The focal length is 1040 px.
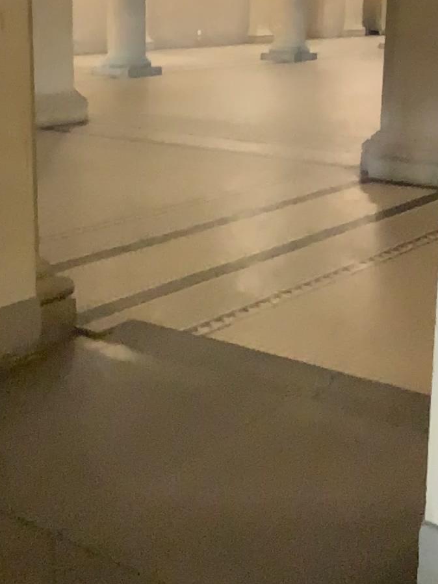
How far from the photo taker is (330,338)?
3.84m

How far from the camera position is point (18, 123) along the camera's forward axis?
3350mm

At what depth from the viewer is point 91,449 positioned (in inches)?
117

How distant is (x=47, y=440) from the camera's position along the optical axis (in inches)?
119

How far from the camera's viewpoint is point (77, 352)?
3.72m

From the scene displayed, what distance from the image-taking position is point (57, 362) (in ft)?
11.9

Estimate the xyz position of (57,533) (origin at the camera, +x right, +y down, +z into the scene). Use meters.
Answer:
(-0.38, 0.57, 2.51)

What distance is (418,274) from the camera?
4.55 meters

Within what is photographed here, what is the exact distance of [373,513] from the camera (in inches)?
103

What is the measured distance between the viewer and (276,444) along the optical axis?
9.85ft
